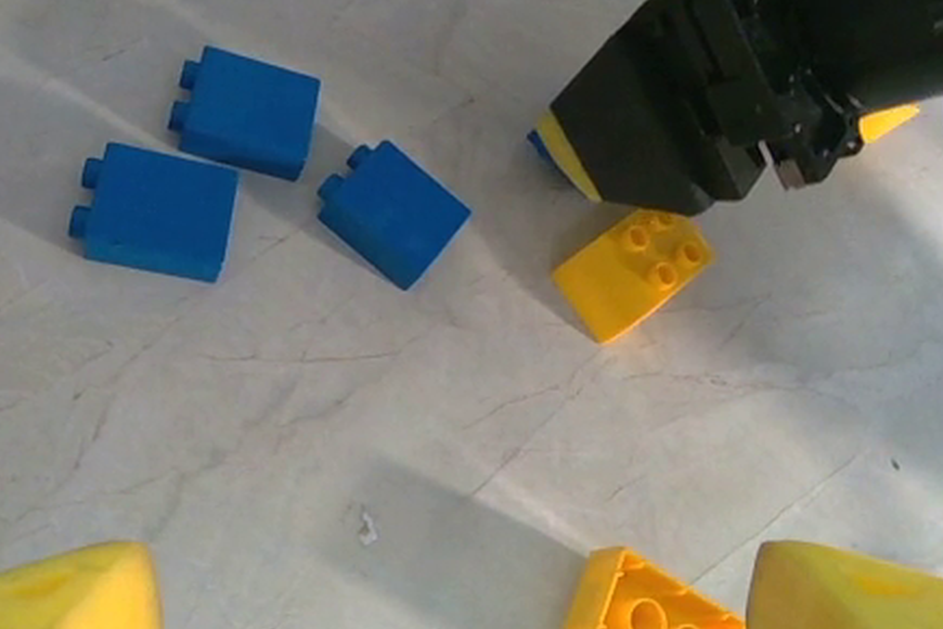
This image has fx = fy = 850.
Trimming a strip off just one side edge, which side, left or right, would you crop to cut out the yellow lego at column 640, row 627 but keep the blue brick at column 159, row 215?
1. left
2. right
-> 2.
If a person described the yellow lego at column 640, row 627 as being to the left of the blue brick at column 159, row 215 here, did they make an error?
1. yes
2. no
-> 1.
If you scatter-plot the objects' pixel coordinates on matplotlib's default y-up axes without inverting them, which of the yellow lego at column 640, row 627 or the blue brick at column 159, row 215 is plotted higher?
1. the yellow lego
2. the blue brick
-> 1.
